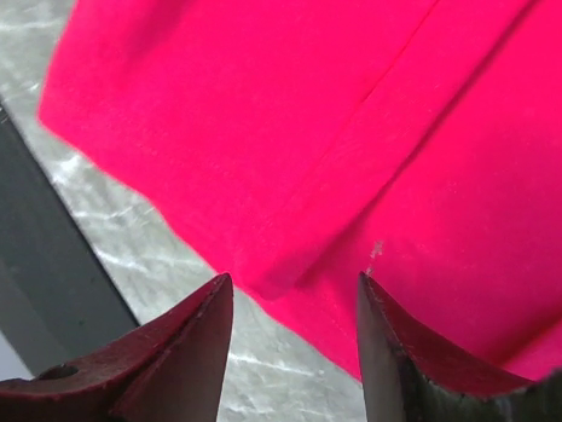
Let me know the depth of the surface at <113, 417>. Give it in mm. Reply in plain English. Seen from the camera, the surface at <113, 417> lies at a depth of 62 mm.
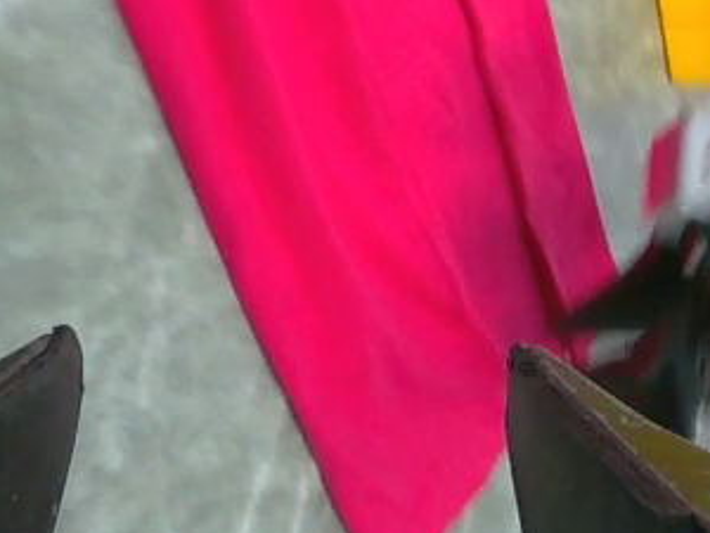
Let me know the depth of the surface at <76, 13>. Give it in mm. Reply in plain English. Seen from the camera, the surface at <76, 13> lies at a depth of 289 mm.
